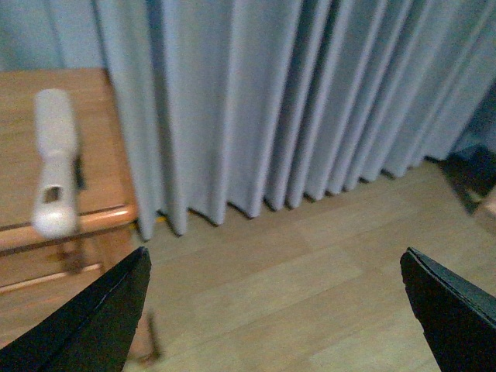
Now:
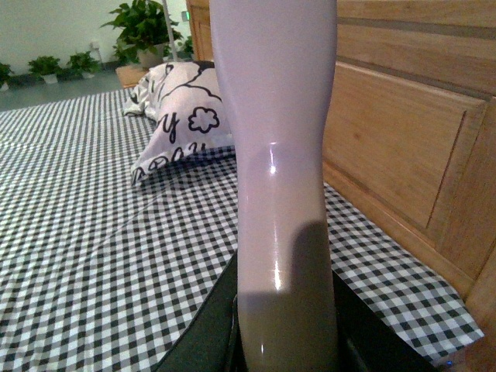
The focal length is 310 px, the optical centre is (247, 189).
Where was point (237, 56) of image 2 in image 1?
moved
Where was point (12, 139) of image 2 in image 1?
out of view
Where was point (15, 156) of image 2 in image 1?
out of view
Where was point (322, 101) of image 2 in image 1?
moved
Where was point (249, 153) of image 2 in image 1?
moved
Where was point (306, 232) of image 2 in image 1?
moved
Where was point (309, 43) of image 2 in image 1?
moved
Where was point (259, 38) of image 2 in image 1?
moved
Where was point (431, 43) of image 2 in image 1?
out of view
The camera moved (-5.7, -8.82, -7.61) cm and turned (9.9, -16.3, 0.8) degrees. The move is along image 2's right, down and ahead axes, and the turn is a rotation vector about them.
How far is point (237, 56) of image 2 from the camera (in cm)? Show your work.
In image 1: it moved, so can't triangulate
Depth by eye ≈ 9.1 cm
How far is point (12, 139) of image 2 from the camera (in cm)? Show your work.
In image 1: out of view, so can't triangulate
Depth by eye ≈ 96.8 cm
